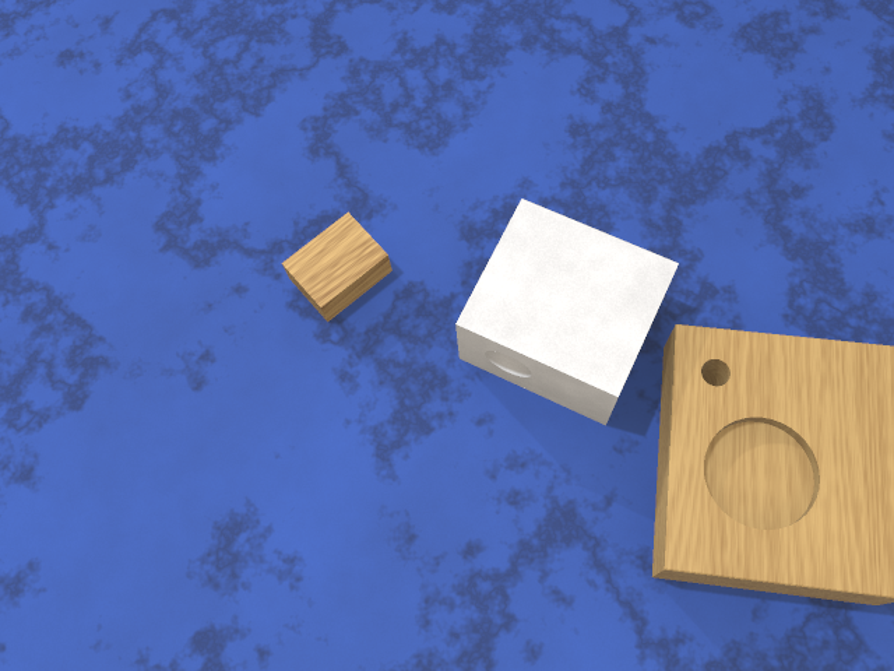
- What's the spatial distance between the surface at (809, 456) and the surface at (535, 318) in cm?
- 12.5 cm
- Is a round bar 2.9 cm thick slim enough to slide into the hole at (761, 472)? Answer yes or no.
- yes
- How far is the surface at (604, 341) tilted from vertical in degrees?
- 90°
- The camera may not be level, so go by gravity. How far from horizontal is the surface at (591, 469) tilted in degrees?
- 0°
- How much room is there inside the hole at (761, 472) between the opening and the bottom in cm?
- 0.7 cm
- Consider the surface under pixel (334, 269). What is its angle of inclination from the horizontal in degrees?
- 0°
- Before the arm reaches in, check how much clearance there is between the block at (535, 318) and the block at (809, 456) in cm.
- 0.9 cm
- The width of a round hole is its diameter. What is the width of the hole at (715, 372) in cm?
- 1.2 cm
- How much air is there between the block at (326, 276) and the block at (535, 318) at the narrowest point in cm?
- 4.9 cm
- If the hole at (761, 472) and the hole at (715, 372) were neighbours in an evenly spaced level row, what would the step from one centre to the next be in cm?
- 4.4 cm
